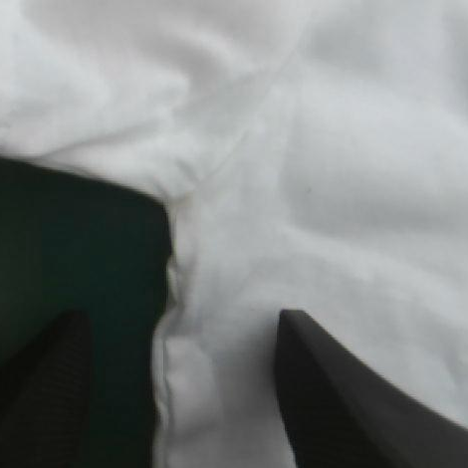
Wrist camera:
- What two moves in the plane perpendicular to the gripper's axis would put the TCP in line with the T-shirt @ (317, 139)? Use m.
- Right 0.033 m / up 0.045 m
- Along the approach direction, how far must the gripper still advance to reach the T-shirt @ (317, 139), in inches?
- 0.9 in
